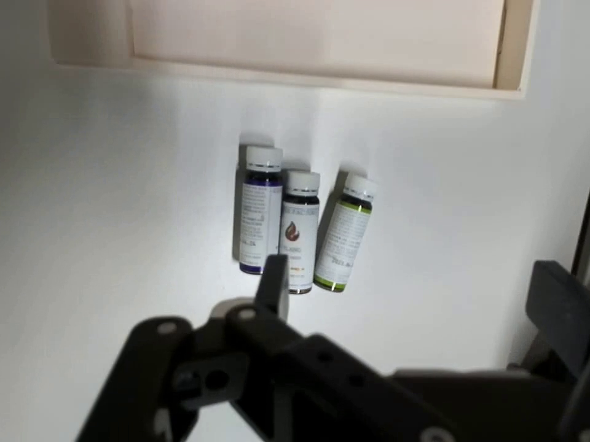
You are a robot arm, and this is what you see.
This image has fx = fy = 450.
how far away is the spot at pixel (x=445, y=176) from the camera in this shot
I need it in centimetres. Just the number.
33.1

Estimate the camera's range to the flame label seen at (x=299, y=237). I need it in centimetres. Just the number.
29.6

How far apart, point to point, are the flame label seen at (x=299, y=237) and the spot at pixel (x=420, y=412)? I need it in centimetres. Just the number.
22.5

